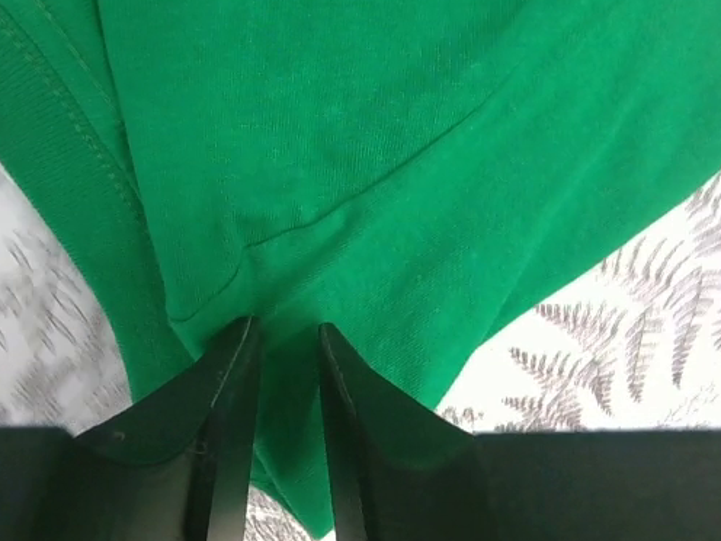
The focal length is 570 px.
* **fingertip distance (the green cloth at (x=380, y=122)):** 5.8 centimeters
